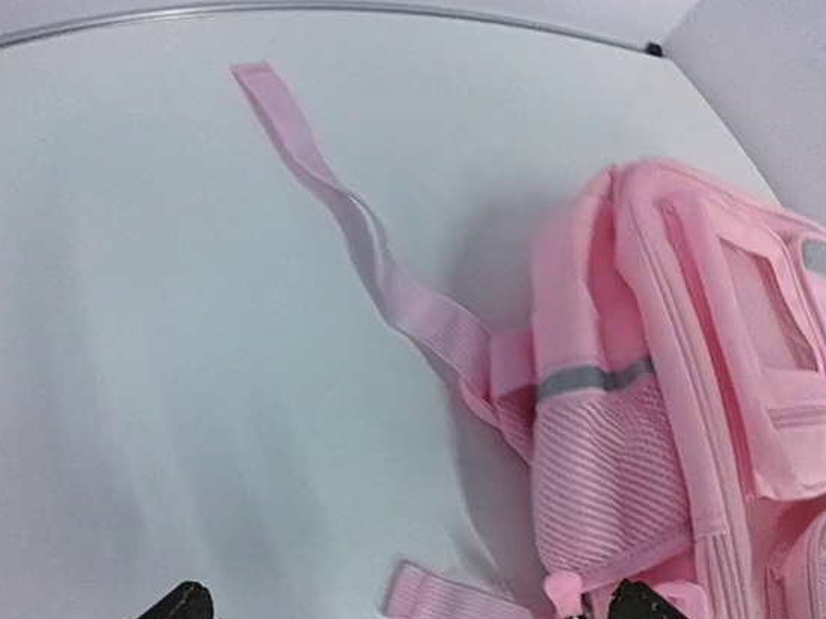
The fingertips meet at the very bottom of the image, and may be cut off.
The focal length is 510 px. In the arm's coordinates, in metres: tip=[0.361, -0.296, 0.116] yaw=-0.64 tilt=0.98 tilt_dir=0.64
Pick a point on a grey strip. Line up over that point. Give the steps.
Grey strip: pixel (585, 376)
Where the gripper would land: (310, 599)
Offset right in the image ≈ 0.089 m
Offset up in the image ≈ 0.085 m
Image right, in the arm's axes = (cos(yaw), sin(yaw)) = (cos(-0.64), sin(-0.64)) = (0.802, -0.597)
Image up, in the arm's axes = (-sin(yaw), cos(yaw)) = (0.597, 0.802)
Move = offset right × image right + offset up × image up = 0.089 × (0.802, -0.597) + 0.085 × (0.597, 0.802) = (0.122, 0.015) m
New position = tip + move = (0.361, -0.296) + (0.122, 0.015) = (0.483, -0.281) m
Distance to move = √(0.122² + 0.015²) = 0.123 m
Lined up before the move (within 0.02 m)? 0.123 ≥ 0.02, so no
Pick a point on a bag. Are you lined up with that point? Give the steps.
Bag: pixel (701, 397)
Where the gripper would land: (310, 599)
Offset right in the image ≈ 0.125 m
Offset up in the image ≈ 0.070 m
Image right, in the arm's axes = (cos(yaw), sin(yaw)) = (cos(-0.64), sin(-0.64)) = (0.802, -0.597)
Image up, in the arm's axes = (-sin(yaw), cos(yaw)) = (0.597, 0.802)
Move = offset right × image right + offset up × image up = 0.125 × (0.802, -0.597) + 0.070 × (0.597, 0.802) = (0.142, -0.018) m
New position = tip + move = (0.361, -0.296) + (0.142, -0.018) = (0.503, -0.314) m
Distance to move = √(0.142² + (-0.018)²) = 0.143 m
Lined up (within 0.02 m)? 0.143 ≥ 0.02, so no
